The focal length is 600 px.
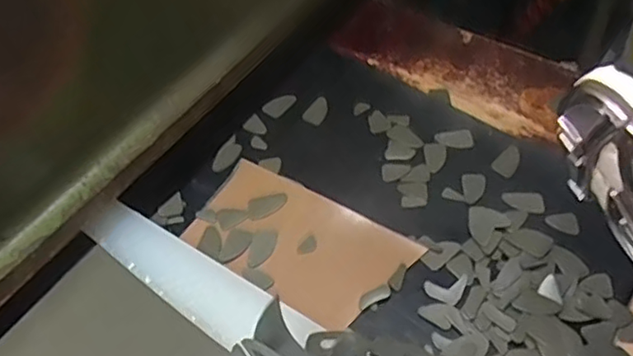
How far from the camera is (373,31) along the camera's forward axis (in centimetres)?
72.0

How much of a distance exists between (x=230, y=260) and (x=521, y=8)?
1363 millimetres

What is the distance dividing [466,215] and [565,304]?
0.371 feet

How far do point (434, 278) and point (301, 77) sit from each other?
28.8 cm

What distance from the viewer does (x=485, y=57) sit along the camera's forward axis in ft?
2.268

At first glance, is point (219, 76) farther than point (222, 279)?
Yes

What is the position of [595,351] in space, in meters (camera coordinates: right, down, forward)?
(0.217, 0.135, 0.470)

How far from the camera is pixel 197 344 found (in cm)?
43.3

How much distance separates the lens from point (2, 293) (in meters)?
0.418

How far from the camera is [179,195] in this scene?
566mm

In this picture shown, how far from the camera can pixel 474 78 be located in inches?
26.51

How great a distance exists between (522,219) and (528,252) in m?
0.038

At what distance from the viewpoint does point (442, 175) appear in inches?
22.93

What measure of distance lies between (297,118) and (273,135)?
1.31 inches

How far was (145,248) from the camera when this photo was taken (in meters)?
0.491

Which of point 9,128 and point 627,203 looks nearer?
point 627,203

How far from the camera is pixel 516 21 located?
1.659 metres

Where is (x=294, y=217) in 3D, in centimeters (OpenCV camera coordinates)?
(-2.0, 3.5, 54.6)

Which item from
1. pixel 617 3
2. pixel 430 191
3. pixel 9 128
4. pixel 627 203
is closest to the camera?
pixel 627 203

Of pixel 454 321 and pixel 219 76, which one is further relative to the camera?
pixel 219 76

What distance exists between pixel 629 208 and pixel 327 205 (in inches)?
10.40

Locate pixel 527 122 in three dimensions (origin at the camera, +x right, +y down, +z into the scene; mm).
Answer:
(220, -58, 629)

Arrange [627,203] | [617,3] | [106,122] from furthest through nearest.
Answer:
[617,3]
[106,122]
[627,203]
